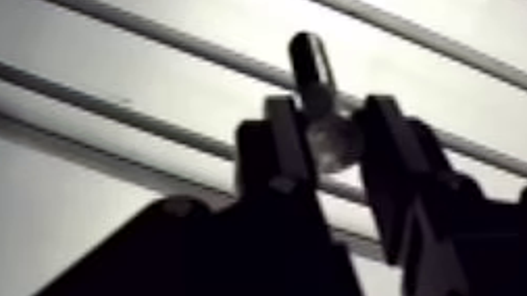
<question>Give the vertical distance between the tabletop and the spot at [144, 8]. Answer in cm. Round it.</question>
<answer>approximately 0 cm</answer>
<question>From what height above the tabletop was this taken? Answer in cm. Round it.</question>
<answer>approximately 39 cm</answer>
